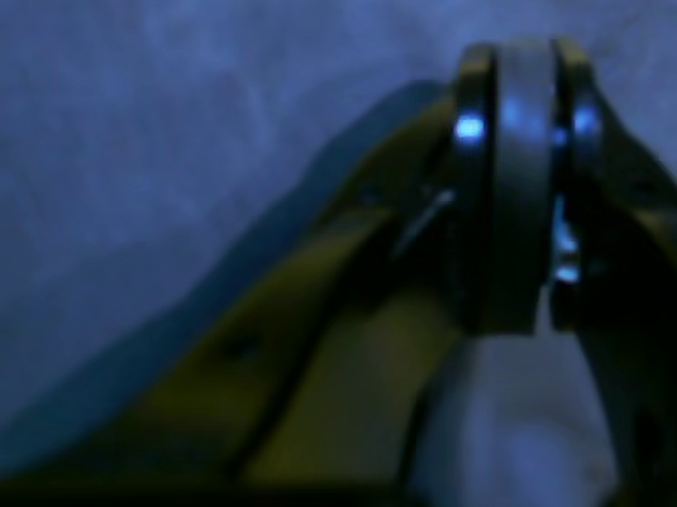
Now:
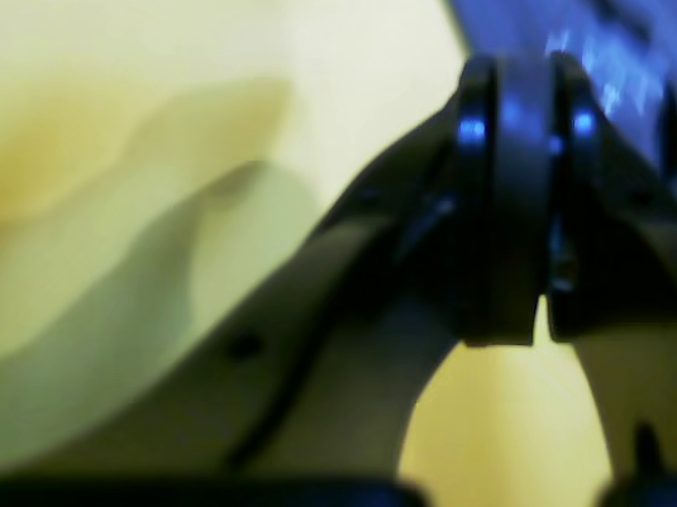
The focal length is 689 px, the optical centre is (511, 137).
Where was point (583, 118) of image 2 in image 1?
on the gripper
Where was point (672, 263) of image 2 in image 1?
on the gripper
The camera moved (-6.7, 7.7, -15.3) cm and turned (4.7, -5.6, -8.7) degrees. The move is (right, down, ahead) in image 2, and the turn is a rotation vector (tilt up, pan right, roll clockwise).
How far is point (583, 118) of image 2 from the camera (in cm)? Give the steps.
Same point in image 1: it moves with the camera, so can't triangulate
Depth by eye ≈ 10.1 cm
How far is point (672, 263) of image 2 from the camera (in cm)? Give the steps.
Same point in image 1: it moves with the camera, so can't triangulate
Depth by eye ≈ 7.4 cm
